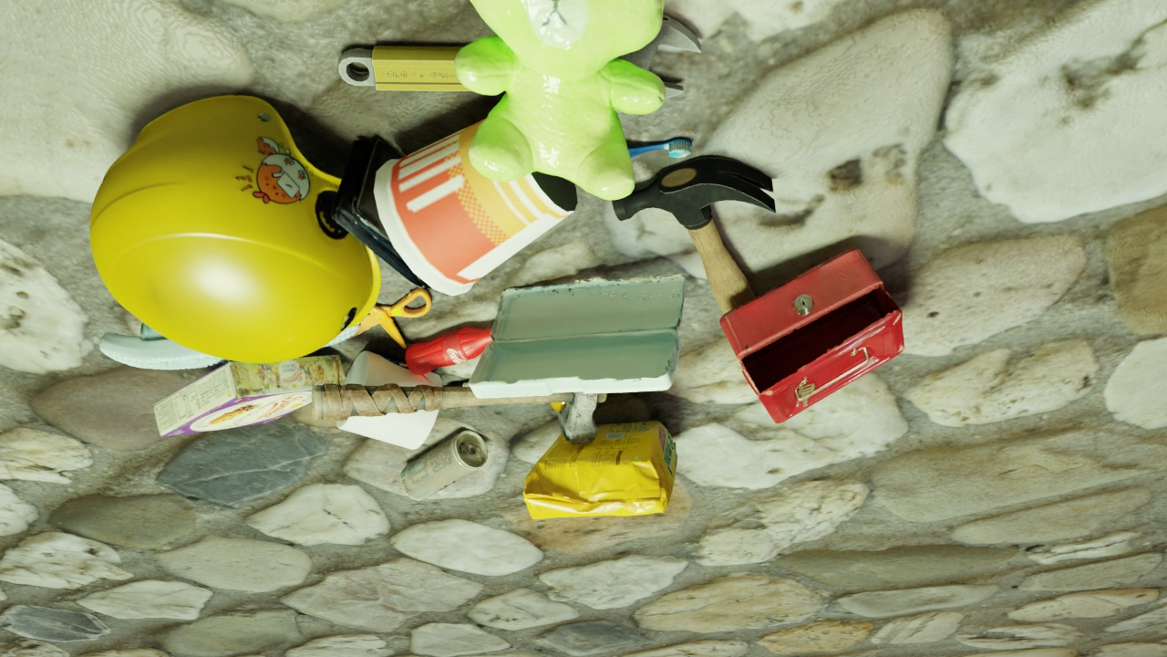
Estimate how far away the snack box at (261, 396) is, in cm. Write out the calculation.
Edges: (154, 408), (344, 374)
Actual size across the view ≈ 21.4 cm
Size in pixels = √((344 − 154)² + (408 − 374)²) = 193 px
Focal length ≈ 840 px
Depth = focal length × actual size / size in pixels = 840 × 21.4 / 193 = 93.1 cm
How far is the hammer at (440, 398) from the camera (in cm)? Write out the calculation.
Edges: (312, 396), (594, 409)
Actual size across the view ≈ 30.6 cm
Size in pixels = √((594 − 312)² + (409 − 396)²) = 282 px
Depth = focal length × actual size / size in pixels = 840 × 30.6 / 282 = 91.1 cm
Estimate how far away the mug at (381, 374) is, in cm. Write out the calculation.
Edges: (353, 361), (440, 386)
Actual size across the view ≈ 10.5 cm
Size in pixels = √((440 − 353)² + (386 − 361)²) = 91 px
Depth = focal length × actual size / size in pixels = 840 × 10.5 / 91 = 96.9 cm
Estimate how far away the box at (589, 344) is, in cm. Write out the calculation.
Edges: (478, 360), (679, 351)
Actual size across the view ≈ 19.1 cm
Size in pixels = √((679 − 478)² + (360 − 351)²) = 201 px
Depth = focal length × actual size / size in pixels = 840 × 19.1 / 201 = 79.8 cm
